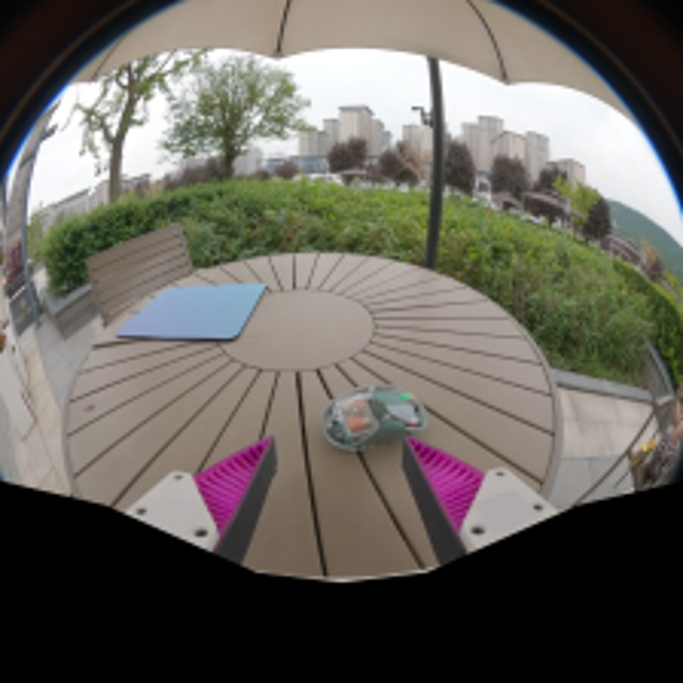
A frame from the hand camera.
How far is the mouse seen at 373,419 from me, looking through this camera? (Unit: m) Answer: 0.221 m
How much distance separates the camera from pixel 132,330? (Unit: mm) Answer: 360 mm
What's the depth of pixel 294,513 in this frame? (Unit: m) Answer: 0.169 m
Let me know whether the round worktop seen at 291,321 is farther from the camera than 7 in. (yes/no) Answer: yes
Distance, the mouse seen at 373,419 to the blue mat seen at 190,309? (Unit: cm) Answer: 38.7 cm
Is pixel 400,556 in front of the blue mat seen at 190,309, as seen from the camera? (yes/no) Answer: yes
